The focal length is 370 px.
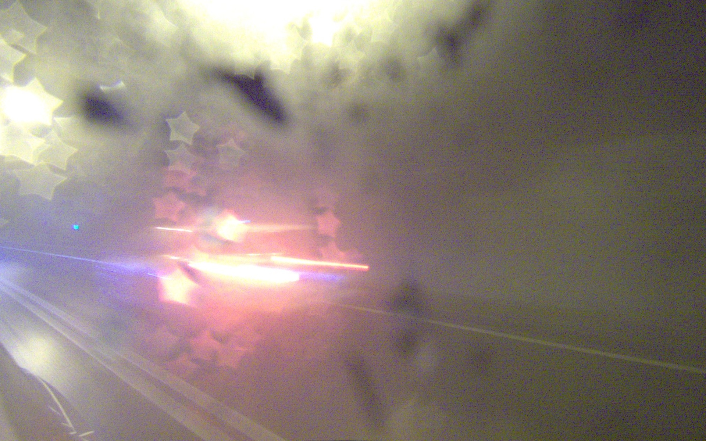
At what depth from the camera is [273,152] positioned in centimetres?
1036

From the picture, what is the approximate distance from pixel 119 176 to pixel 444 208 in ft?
73.7

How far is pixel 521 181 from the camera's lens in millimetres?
6262

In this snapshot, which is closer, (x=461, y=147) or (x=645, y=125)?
(x=645, y=125)

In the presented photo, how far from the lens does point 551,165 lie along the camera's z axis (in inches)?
234

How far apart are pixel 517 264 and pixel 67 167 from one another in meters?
23.3

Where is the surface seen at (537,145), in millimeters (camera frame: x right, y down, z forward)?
(3114, -1183, 6025)

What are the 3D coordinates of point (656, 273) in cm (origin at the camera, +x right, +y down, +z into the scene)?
(424, 72, 503)

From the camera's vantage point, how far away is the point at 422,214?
752 centimetres

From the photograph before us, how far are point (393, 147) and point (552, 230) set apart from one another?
3.47m

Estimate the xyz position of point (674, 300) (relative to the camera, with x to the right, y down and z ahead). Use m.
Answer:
(4.28, 1.03, 4.79)

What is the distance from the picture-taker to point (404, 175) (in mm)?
7813

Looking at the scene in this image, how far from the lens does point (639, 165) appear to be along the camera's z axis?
5191 millimetres

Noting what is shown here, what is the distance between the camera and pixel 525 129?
20.2 ft

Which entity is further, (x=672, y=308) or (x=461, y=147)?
(x=461, y=147)

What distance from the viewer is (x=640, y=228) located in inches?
205

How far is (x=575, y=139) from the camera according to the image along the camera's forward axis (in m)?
5.70

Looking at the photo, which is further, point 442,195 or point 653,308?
point 442,195

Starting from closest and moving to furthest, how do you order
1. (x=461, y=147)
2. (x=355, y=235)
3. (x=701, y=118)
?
1. (x=701, y=118)
2. (x=461, y=147)
3. (x=355, y=235)

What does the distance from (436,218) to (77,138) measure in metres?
14.3

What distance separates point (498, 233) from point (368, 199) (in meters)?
3.01

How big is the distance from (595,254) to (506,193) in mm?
1636

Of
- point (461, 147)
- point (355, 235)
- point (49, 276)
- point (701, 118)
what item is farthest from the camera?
point (49, 276)
